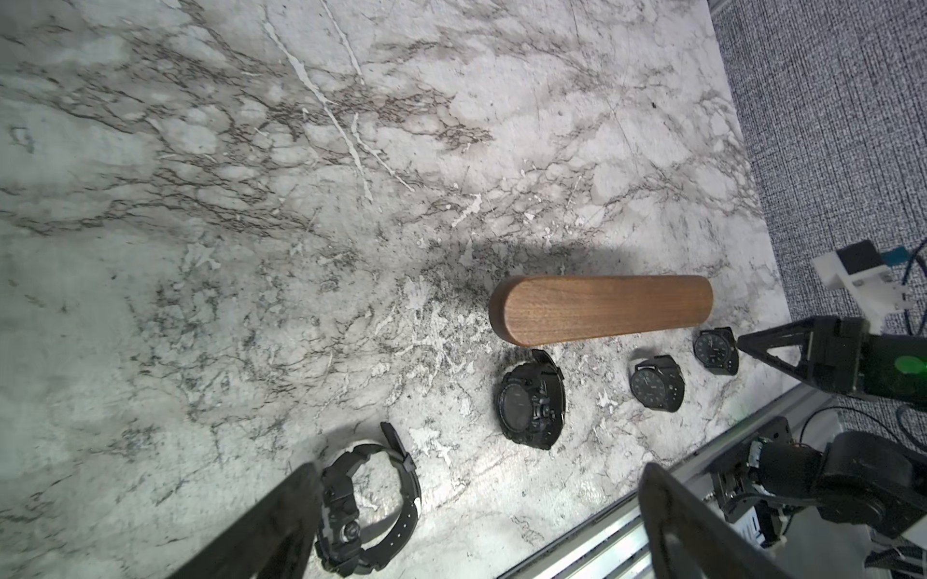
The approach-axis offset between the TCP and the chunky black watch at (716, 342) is 11.2 in.
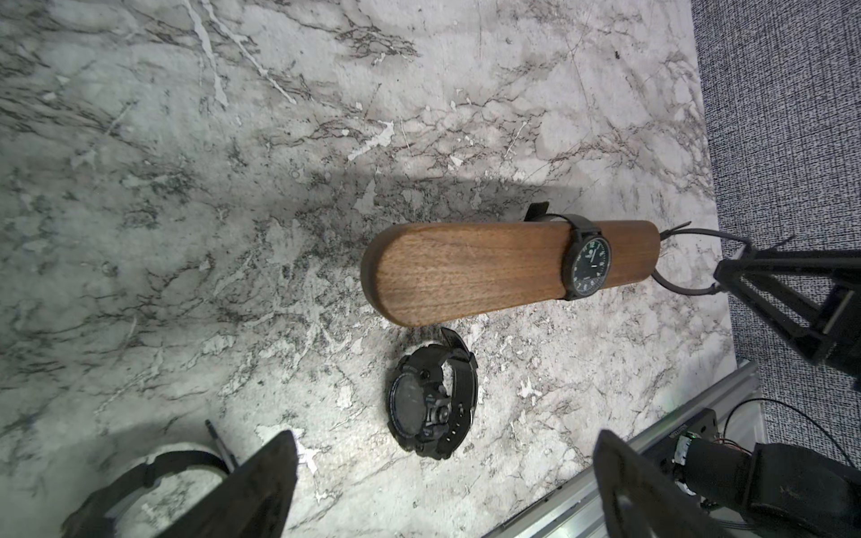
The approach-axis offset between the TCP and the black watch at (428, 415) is 2.5 in.
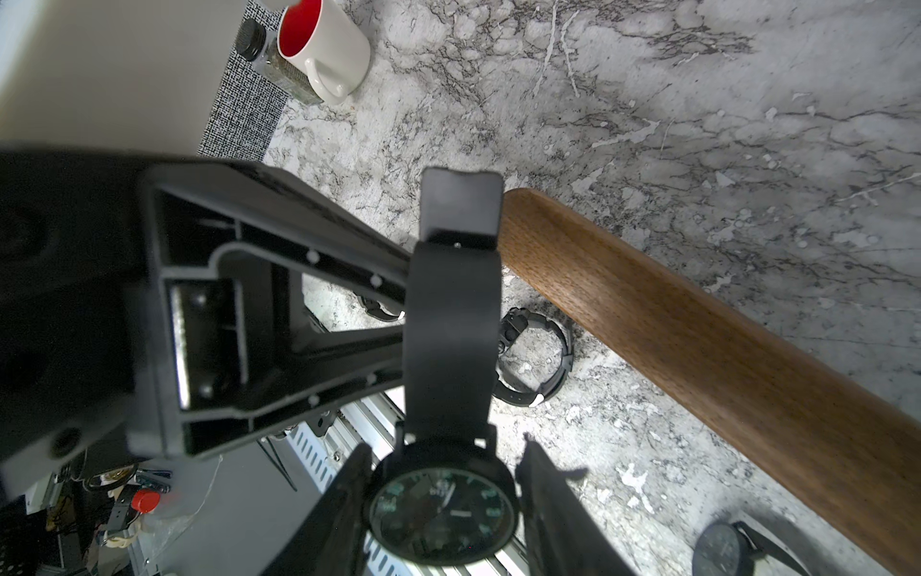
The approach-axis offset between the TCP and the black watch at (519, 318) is 5.8 in.
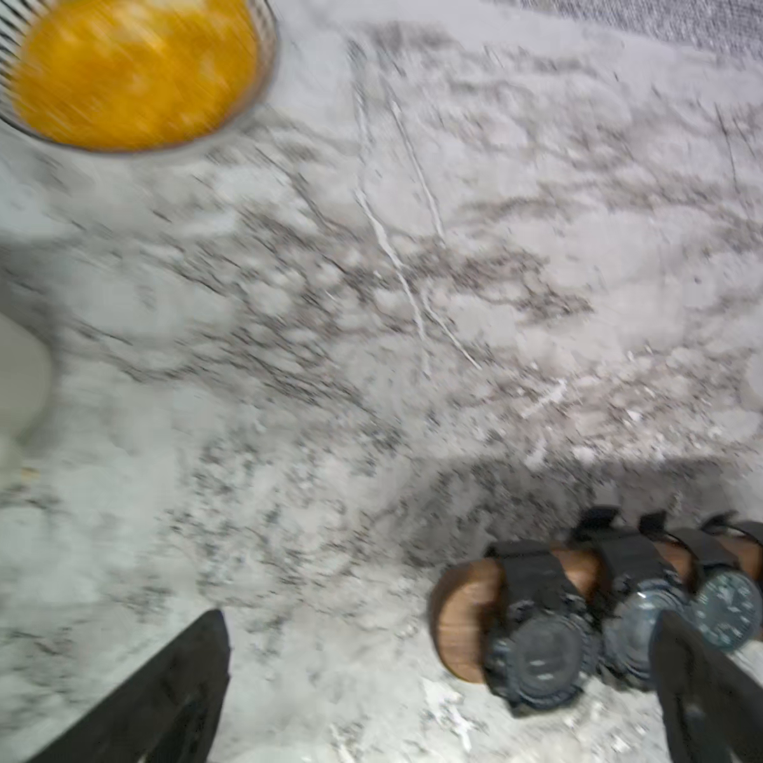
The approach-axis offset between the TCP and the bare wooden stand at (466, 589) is 2.8 in.
